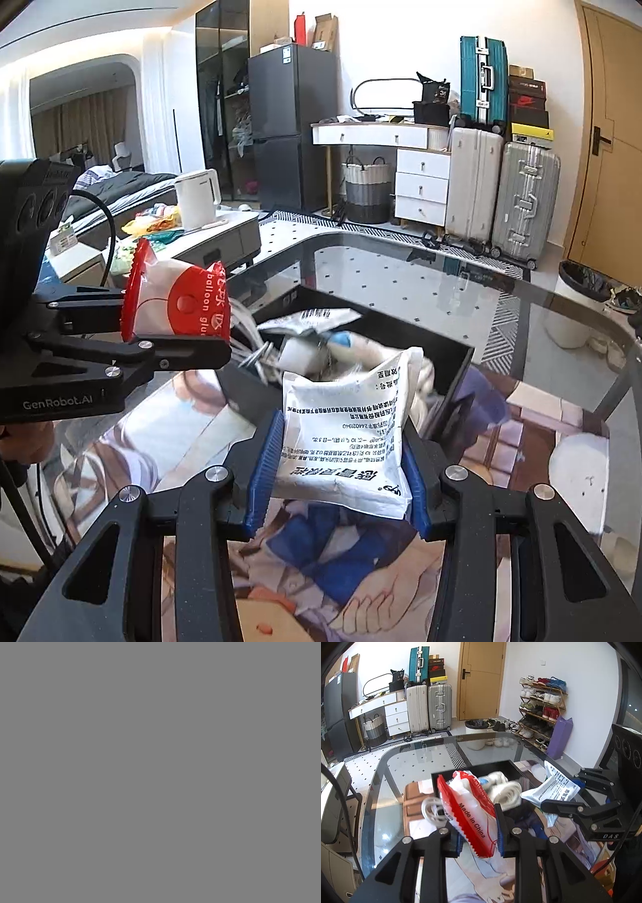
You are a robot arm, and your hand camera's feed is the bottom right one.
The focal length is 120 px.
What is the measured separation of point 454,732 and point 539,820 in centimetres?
177.3

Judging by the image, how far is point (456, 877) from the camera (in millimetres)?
142

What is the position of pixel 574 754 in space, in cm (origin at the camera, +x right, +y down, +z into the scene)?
(123.1, -28.1, 127.0)

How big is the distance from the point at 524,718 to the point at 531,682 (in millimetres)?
618

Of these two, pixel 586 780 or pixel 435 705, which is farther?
pixel 435 705

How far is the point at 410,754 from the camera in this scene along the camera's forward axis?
41.9 cm

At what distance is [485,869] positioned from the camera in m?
0.160

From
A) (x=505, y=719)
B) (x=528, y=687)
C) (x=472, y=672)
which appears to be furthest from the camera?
(x=505, y=719)

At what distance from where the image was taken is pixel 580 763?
122.1 centimetres

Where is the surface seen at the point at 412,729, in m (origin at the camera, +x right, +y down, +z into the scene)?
(-1.007, -0.680, 1.534)

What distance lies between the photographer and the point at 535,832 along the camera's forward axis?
0.217m

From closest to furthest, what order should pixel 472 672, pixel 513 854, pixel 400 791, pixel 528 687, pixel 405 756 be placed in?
pixel 513 854 < pixel 400 791 < pixel 405 756 < pixel 528 687 < pixel 472 672

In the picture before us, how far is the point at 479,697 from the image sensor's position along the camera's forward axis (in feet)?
6.888

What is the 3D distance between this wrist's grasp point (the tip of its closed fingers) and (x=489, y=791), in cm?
9.2

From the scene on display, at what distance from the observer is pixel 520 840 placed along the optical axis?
69 mm

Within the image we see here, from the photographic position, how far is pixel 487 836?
74 millimetres

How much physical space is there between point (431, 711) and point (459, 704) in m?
0.758

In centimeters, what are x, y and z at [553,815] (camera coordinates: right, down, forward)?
(9.0, 5.0, 12.8)

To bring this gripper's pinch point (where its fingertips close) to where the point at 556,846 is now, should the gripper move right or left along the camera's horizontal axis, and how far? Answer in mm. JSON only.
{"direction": "right", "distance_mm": 49}

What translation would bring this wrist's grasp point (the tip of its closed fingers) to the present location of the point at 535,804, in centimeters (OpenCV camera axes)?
(7.1, 0.2, 1.4)

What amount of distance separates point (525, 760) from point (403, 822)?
0.424m

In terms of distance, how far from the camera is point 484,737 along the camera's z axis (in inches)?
22.80

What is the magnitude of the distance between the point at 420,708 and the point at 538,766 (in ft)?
5.580

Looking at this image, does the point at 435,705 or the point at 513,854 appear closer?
the point at 513,854

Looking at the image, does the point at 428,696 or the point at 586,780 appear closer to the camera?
the point at 586,780

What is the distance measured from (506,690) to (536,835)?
8.654 feet

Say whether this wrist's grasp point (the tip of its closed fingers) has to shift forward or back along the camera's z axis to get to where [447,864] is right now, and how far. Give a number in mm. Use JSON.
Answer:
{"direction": "forward", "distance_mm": 29}
